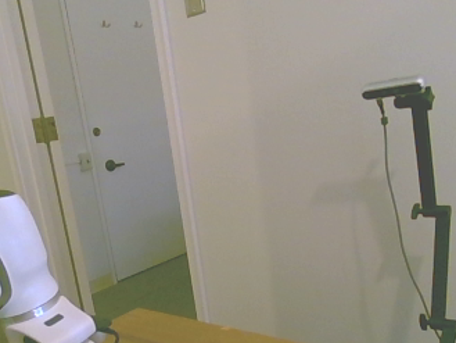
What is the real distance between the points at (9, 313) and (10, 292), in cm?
4.2
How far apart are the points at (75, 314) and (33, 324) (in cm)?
4.5
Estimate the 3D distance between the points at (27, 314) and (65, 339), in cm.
5.5
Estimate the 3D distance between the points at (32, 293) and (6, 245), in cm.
6.3
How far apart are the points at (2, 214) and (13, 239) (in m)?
0.028
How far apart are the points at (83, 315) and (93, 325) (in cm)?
1.8
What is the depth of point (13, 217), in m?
0.574
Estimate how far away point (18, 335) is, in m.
0.594
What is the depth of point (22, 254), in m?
0.582
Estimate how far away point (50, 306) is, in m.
0.613
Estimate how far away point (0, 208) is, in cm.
56.5
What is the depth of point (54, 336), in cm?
58.2
